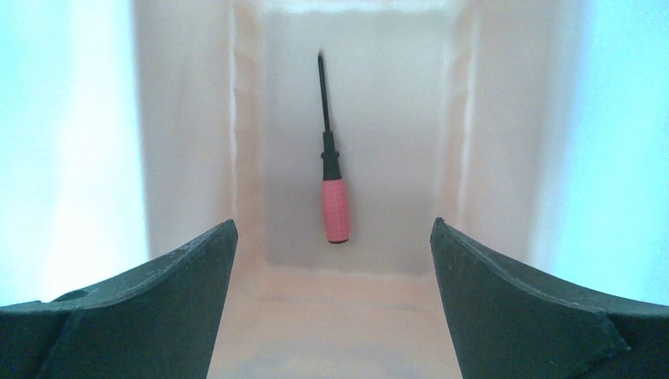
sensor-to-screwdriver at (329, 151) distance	0.310 m.
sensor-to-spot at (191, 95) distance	0.316 m.
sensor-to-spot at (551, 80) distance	0.288 m.
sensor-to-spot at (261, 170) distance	0.322 m.
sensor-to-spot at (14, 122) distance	0.336 m.
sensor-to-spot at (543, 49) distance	0.284 m.
